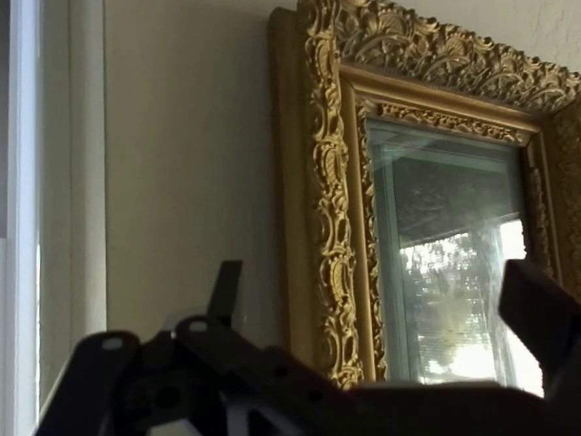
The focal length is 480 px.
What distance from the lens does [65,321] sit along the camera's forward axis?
0.333 meters

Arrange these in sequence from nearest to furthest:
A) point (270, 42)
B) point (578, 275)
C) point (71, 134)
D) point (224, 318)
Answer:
point (224, 318)
point (270, 42)
point (71, 134)
point (578, 275)

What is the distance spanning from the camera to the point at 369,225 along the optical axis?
290 mm

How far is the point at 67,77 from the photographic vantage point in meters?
0.360

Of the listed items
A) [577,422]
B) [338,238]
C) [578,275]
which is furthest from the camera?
[578,275]

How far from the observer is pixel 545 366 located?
0.135m

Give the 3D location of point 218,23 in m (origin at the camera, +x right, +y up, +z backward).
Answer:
(-0.043, 0.116, -0.284)

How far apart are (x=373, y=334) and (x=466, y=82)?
0.193 metres

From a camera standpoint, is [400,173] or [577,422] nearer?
[577,422]

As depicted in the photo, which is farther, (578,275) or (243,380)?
(578,275)

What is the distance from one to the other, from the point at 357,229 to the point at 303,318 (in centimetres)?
6.5

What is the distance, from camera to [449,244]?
0.341 meters

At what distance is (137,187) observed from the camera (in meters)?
0.248

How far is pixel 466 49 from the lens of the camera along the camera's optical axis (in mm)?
327

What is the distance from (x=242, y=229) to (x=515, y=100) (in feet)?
0.808

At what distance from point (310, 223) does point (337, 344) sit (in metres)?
0.061

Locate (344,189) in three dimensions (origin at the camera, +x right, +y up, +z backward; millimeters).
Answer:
(29, 15, -257)

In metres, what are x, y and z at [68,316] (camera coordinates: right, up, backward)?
(-0.155, -0.068, -0.334)

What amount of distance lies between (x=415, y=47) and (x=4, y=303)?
1.175 meters

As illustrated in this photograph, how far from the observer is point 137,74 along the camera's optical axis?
0.839ft

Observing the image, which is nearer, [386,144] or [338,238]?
[338,238]

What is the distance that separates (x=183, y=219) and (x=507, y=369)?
0.855 feet

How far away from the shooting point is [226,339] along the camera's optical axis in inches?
4.32
